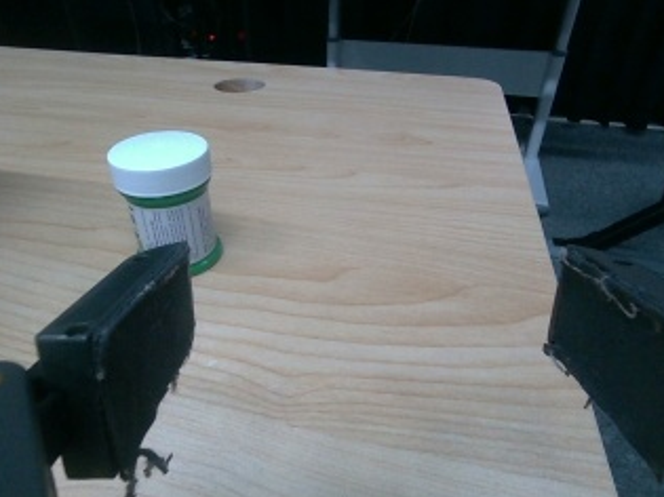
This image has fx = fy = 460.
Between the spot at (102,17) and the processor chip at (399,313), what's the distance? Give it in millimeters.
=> No processor chip in this image
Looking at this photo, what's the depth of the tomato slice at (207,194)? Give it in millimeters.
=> Not in the image
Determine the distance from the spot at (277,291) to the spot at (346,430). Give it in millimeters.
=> 72 millimeters
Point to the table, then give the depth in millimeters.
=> (239,85), 443 millimeters
